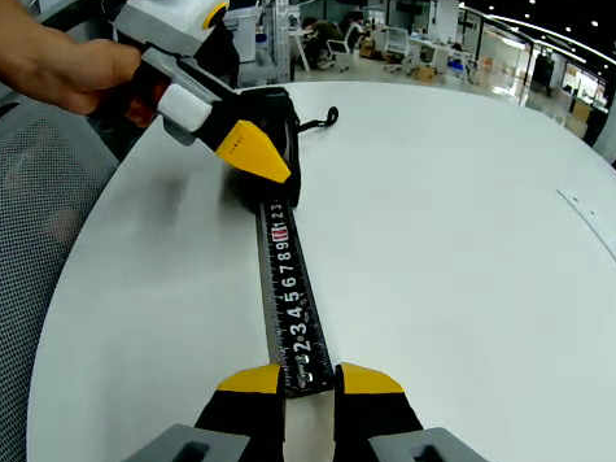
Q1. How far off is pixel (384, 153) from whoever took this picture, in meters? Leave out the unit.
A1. 0.287

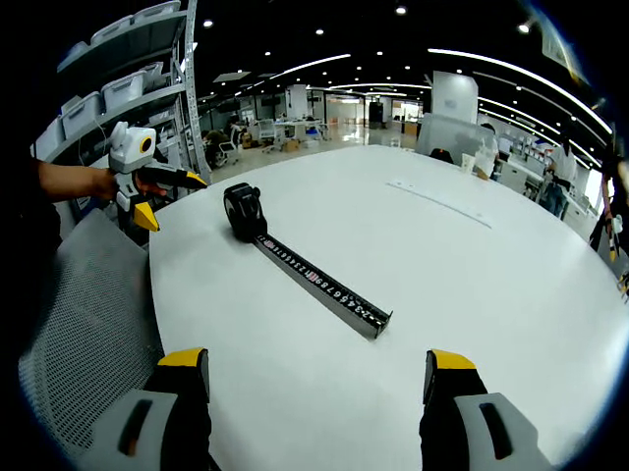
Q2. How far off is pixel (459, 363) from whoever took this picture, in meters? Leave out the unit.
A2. 0.075

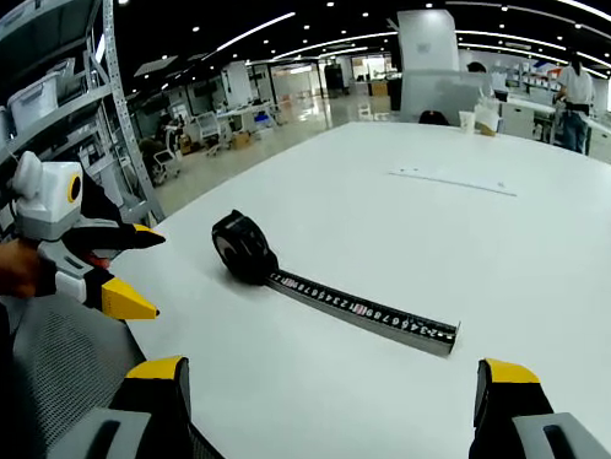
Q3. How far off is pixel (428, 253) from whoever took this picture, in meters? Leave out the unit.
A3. 0.320

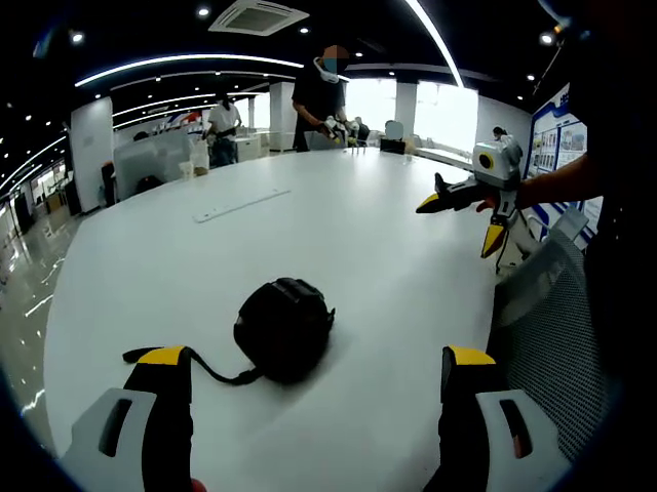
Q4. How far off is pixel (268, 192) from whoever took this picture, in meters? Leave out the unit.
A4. 0.624

